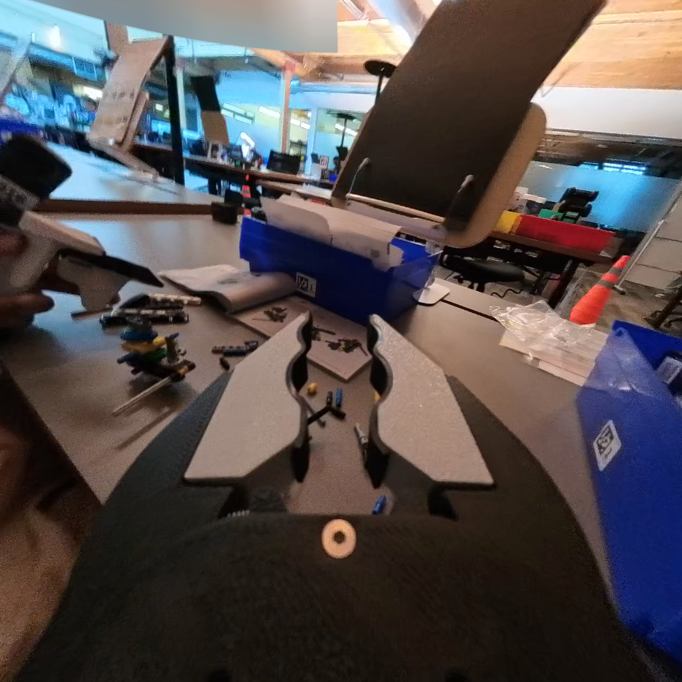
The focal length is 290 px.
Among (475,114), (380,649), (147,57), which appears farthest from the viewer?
(147,57)

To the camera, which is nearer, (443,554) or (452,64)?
(443,554)

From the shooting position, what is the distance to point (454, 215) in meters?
0.47

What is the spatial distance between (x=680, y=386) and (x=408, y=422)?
13.71 inches

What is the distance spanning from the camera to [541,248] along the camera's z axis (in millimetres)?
1492

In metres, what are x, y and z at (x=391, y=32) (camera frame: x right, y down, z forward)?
(0.785, -4.777, 4.436)

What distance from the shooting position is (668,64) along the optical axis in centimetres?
380.3

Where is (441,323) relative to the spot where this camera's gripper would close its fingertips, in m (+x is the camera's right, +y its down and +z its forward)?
(0.172, -0.015, 0.338)

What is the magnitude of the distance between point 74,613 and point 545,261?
77.86 inches

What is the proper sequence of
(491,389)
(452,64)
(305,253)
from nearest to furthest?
(491,389), (305,253), (452,64)

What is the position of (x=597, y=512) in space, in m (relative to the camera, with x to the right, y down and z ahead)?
(0.195, 0.131, 0.218)

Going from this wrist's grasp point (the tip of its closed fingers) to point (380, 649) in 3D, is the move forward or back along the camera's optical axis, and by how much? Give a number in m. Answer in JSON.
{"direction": "back", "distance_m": 0.114}

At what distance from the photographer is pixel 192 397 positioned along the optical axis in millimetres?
250

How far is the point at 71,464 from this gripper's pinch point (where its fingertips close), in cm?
20.0

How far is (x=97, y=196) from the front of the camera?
0.73 metres

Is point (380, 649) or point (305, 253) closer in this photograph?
point (380, 649)

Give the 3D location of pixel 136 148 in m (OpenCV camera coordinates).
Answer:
(-2.543, -2.397, 3.566)

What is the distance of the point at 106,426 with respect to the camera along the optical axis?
0.693ft

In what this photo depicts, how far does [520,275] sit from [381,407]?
2.55m

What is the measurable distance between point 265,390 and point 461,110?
0.61 meters

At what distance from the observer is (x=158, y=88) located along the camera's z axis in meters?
4.82

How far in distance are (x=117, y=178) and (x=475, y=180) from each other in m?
1.26

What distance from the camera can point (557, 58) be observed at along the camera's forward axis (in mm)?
434

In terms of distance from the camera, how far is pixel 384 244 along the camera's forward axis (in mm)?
345

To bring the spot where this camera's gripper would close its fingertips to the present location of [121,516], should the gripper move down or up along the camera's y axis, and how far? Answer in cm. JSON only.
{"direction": "down", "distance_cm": 4.9}

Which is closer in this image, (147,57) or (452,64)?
(452,64)

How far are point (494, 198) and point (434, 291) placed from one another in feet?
0.71
